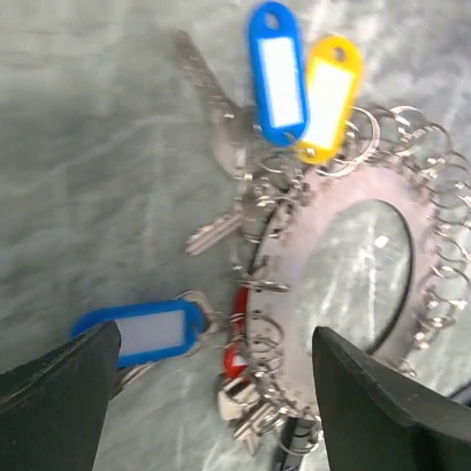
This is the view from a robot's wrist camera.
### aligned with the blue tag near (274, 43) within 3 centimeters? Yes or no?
no

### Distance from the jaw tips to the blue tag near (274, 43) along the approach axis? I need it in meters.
0.083 meters

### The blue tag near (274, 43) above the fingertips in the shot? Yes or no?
yes

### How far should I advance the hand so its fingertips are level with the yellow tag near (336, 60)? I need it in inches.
3.7 inches

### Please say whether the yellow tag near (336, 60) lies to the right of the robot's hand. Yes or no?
yes

